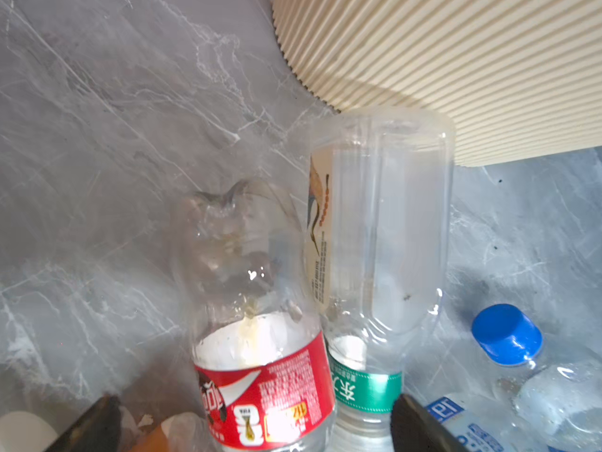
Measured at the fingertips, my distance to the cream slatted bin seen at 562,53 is 14.8 centimetres.
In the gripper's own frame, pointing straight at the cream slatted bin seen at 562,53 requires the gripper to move up.
